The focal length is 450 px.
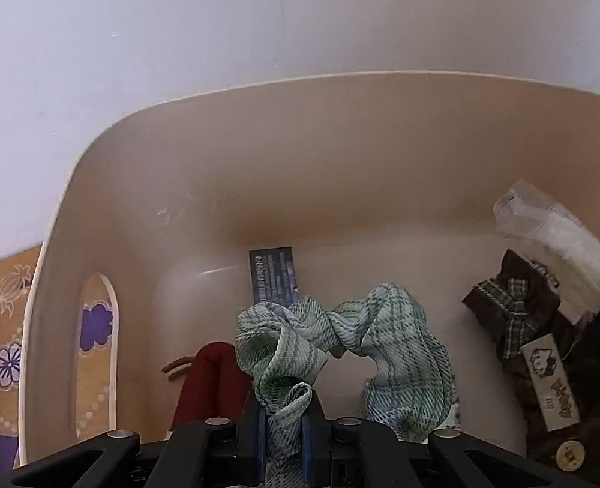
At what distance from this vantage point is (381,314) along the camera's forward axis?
136 millimetres

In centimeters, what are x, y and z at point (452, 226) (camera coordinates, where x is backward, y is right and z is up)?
(-25.3, 8.9, 1.2)

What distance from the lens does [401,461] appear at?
0.08 m

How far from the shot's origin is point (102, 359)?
225 millimetres

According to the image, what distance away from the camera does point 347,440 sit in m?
0.10

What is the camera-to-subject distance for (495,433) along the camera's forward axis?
0.19m

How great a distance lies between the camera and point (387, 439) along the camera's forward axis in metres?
0.09

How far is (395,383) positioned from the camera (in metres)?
0.14

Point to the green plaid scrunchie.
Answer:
(344, 358)

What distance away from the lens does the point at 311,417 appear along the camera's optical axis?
110mm

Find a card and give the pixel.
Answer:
[536,358]

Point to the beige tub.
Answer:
(224, 141)
